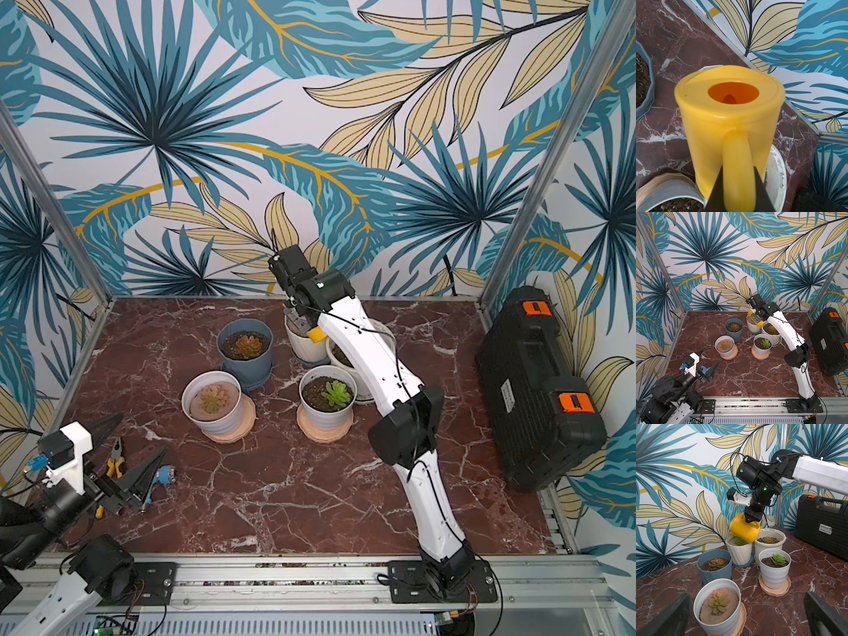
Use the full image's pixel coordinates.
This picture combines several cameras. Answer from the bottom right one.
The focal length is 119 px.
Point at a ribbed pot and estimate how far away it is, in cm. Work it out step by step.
Position in the image: (740, 552)
Edge pixels: (727, 549), (751, 552)
Apparent size = sqrt((751 - 727)^2 + (552 - 549)^2) = 24 px
Real size ≈ 11.9 cm
Distance = focal length * real size / apparent size = 119 * 11.9 / 24 = 59.0 cm
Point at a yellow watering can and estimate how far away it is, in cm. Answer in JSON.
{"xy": [744, 531], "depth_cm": 51.4}
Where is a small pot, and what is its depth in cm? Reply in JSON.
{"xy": [775, 570], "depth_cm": 43.5}
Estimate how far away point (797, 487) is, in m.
0.889
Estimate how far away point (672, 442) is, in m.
0.523
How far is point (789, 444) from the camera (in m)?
0.868
